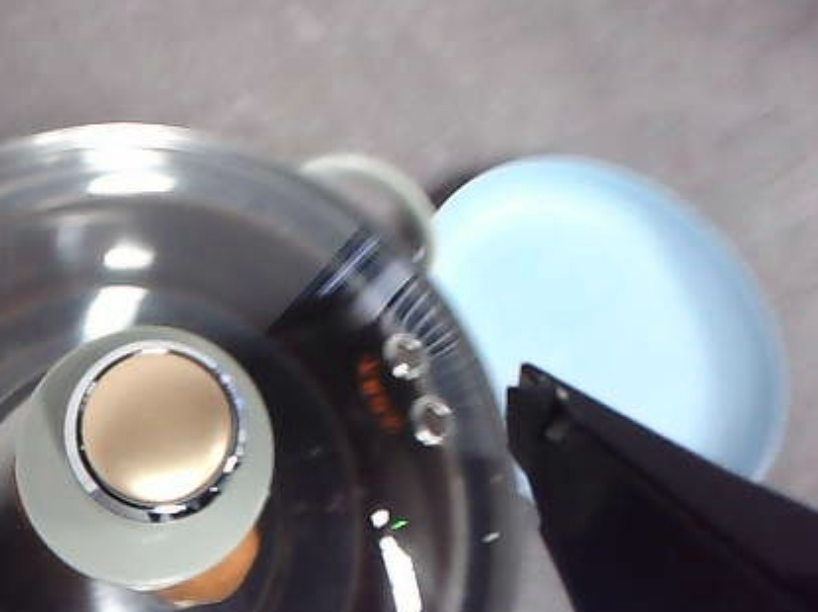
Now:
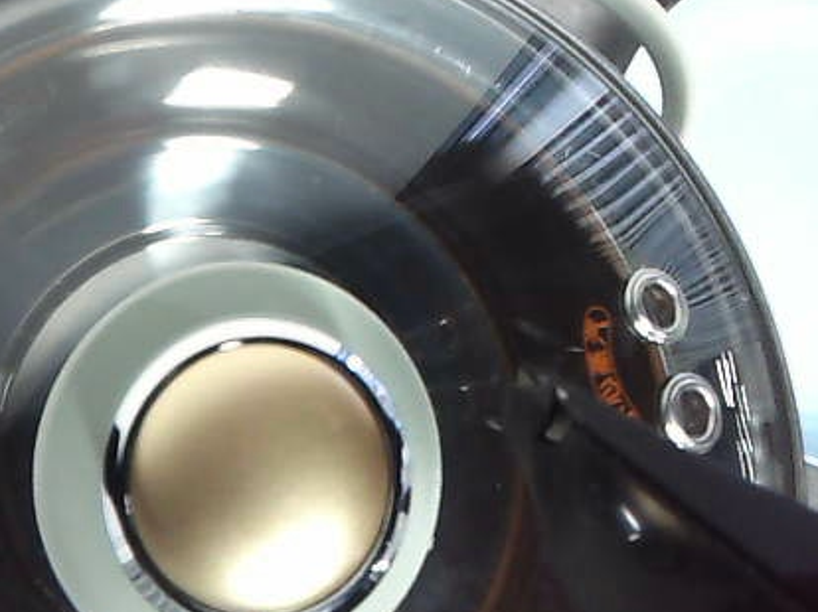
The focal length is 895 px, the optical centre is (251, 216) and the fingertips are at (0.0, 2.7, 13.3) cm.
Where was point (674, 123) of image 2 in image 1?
[428, 265]
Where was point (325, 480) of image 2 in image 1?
[195, 425]
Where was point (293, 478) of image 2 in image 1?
[177, 424]
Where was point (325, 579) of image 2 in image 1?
[196, 483]
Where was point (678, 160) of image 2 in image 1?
[420, 281]
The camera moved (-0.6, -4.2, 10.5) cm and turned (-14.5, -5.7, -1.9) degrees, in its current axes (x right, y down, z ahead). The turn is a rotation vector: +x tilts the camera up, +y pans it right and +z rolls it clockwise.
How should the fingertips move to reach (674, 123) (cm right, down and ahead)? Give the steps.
Same point in image 1: (428, 265)
Lens distortion: small
With the camera's turn undone = (428, 265) rotated by (14.5, 5.7, 1.9) degrees = (529, 42)
Disparity in x = 529 − 674 = -145 px
Pixels from centre = 529 − 251 = 278 px
Depth = (focal length × move right − pixels from centre × move ahead) ÷ disparity = (895 × (-0.6) − 278 × 10.5) ÷ (-145) = (-537 − 2919) ÷ (-145) = -3456 ÷ (-145) = 23.8 cm
Right of the camera = (x − centre x) × depth ÷ focal length = (674 − 251) × 23.8 ÷ 895 = 11.2 cm
Down from the camera = (y − centre y) × depth ÷ focal length = (123 − 216) × 23.8 ÷ 895 = -2.5 cm
Offset = (right, down, depth) − fingertips = (11.2, -2.5, 23.8) − (0.0, 2.7, 13.3) = (11.2, -5.2, 10.5) cm
Between the fingers? no
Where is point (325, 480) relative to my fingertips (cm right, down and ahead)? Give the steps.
Same point in image 1: (195, 425)
Lens distortion: small
With the camera's turn undone = (195, 425) rotated by (14.5, 5.7, 1.9) degrees = (282, 194)
Disparity in y = 194 − 480 = -286 px
Pixels from centre = 194 − 216 = -22 px
Depth = (focal length × move down − pixels from centre × move ahead) ÷ disparity = (895 × (-4.2) − (-22) × 10.5) ÷ (-286) = (-3759 − (-231)) ÷ (-286) = -3528 ÷ (-286) = 12.3 cm
Right of the camera = (x − centre x) × depth ÷ focal length = (325 − 251) × 12.3 ÷ 895 = 1.0 cm
Down from the camera = (y − centre y) × depth ÷ focal length = (480 − 216) × 12.3 ÷ 895 = 3.6 cm
Offset = (right, down, depth) − fingertips = (1.0, 3.6, 12.3) − (0.0, 2.7, 13.3) = (1.0, 0.9, -1.0) cm
Between the fingers? yes
